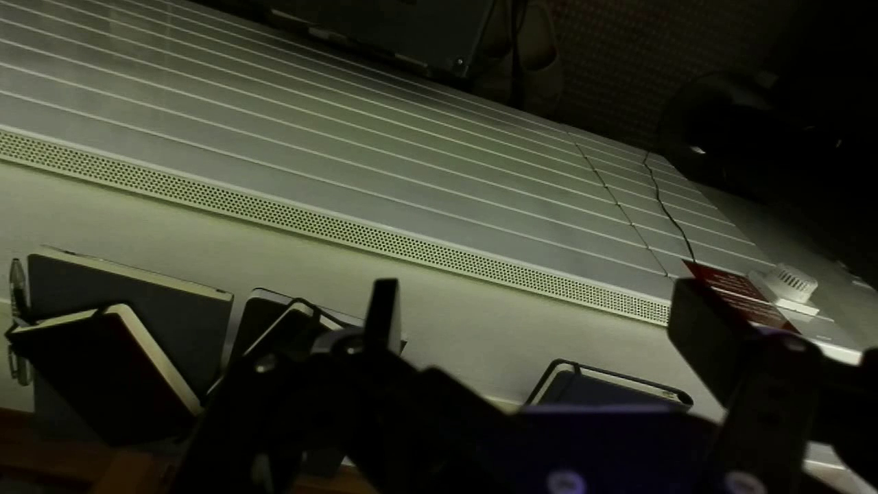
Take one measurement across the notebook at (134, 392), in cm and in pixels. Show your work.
Actual size ≈ 14.2 cm
Edge pixels: (60, 316), (175, 434)
Size in the image = √((175 − 60)² + (434 − 316)²) = 165 px
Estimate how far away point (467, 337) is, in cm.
54.5
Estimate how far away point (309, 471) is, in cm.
51.0
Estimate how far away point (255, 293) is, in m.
0.393
